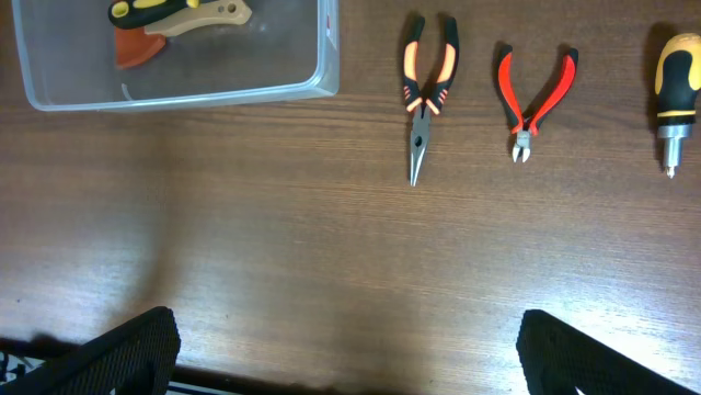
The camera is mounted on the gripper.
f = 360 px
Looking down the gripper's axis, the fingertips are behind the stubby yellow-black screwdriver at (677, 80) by 0.243 m.
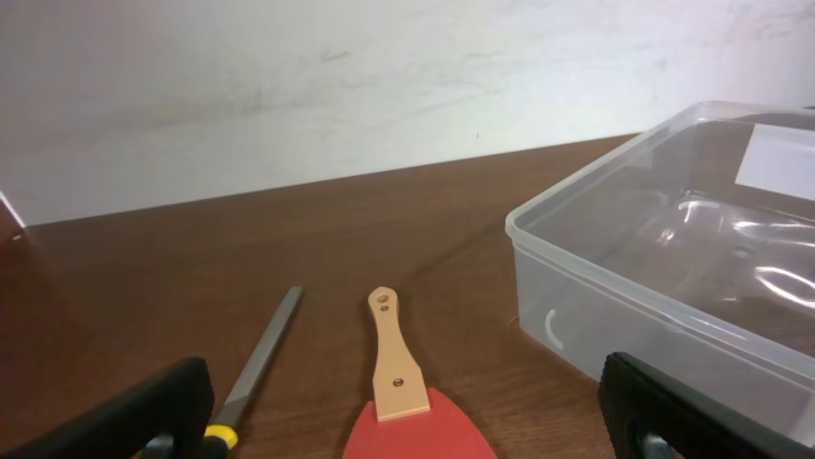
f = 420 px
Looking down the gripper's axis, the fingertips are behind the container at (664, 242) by 0.277 m.
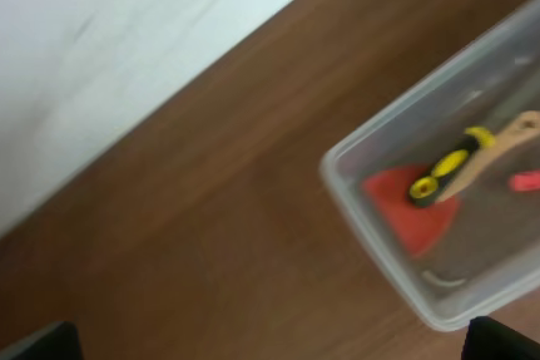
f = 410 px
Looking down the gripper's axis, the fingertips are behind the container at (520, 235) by 0.274 m.
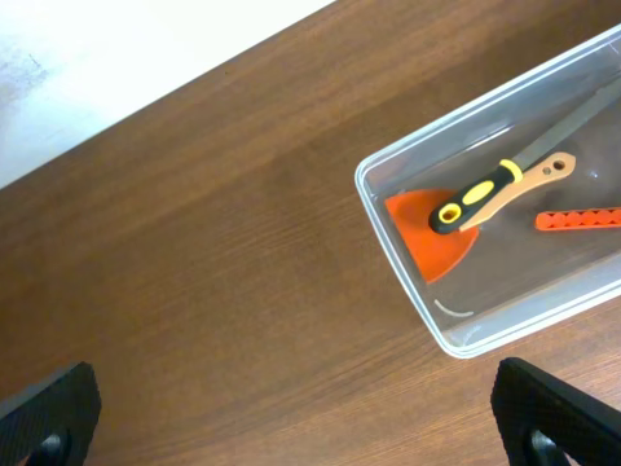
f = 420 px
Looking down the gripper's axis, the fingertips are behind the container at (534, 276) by 0.283 m.
